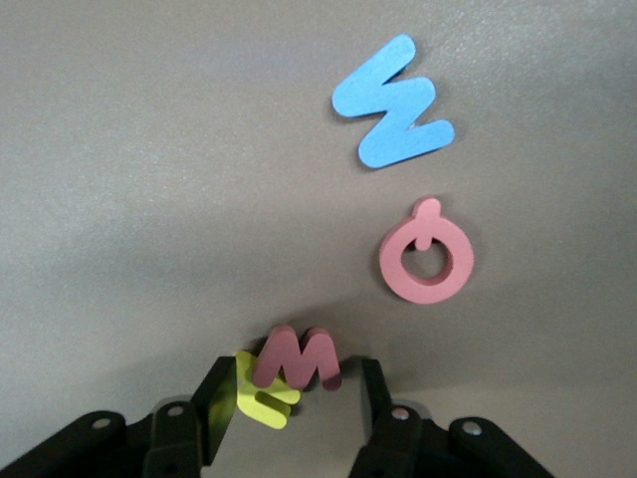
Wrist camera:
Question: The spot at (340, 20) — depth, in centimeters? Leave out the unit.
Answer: 12.9

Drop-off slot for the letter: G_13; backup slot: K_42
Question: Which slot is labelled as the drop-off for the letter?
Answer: The drop-off slot is G_13.

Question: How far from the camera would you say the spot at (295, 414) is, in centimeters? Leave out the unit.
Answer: 16.9

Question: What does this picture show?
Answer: Foam-like letter shapes in blue, pink and yellow lie on a grey surface, with a black gripper's two fingers around the yellow one and a pink M.

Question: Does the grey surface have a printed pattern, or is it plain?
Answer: It is plain, with no printed pattern on it.

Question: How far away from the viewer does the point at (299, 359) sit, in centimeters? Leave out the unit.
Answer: 15.1

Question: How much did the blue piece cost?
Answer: The photo can't tell us what it cost.

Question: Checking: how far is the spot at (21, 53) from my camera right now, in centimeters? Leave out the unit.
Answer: 14.4

